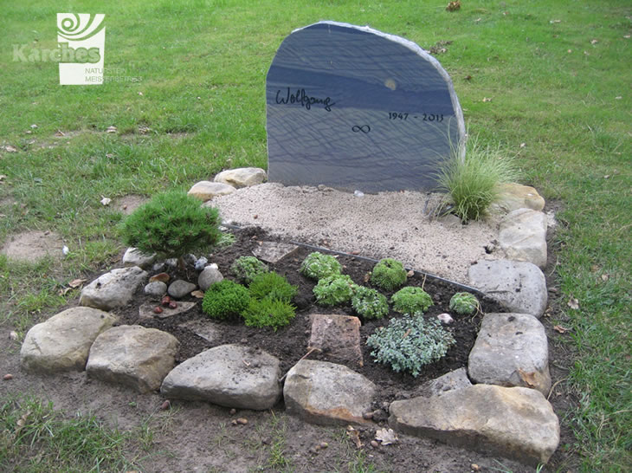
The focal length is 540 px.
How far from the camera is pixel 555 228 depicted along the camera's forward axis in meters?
4.46

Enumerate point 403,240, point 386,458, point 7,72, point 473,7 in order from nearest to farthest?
point 386,458 → point 403,240 → point 7,72 → point 473,7

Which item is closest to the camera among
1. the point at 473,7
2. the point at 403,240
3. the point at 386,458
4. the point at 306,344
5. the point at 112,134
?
the point at 386,458

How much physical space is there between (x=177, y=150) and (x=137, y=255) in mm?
2215

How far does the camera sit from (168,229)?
324 cm

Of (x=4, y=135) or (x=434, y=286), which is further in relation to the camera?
(x=4, y=135)

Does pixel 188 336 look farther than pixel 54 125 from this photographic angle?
No

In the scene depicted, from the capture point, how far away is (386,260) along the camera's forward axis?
148 inches

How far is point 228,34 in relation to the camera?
9.91 metres

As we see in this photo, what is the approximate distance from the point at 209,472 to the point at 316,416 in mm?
579

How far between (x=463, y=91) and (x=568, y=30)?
355cm

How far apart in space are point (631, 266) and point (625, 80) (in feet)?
15.8

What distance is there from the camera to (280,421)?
2781mm

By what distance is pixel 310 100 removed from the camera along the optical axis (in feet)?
15.0

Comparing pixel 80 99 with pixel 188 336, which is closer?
pixel 188 336

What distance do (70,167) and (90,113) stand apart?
5.68ft

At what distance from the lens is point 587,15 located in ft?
33.2

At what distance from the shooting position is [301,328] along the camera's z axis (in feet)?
10.8

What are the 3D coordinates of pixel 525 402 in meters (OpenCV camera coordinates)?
(1.03, 0.82, 2.64)

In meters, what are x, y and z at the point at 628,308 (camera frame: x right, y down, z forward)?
(2.02, 0.47, 3.48)

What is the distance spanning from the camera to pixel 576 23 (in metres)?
9.73

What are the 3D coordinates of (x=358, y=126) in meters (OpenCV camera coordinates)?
(0.36, -0.92, 4.52)

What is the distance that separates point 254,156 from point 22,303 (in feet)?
9.18
